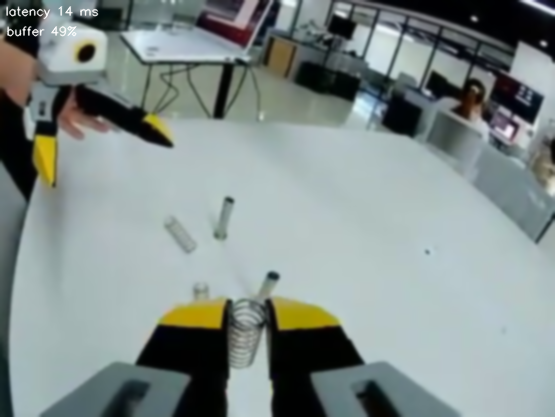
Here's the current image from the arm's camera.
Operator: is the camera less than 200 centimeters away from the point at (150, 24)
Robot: No
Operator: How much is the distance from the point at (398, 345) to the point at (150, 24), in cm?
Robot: Roughly 547.9 centimeters
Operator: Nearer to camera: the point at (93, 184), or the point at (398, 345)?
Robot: The point at (398, 345)
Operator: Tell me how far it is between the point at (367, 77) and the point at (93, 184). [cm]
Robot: Roughly 552.8 centimeters
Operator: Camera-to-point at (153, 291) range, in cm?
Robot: Roughly 26.2 centimeters
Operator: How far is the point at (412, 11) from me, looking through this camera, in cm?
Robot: Roughly 417.1 centimeters
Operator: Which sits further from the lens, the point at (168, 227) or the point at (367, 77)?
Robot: The point at (367, 77)
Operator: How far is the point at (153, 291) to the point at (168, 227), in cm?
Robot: Roughly 10.1 centimeters
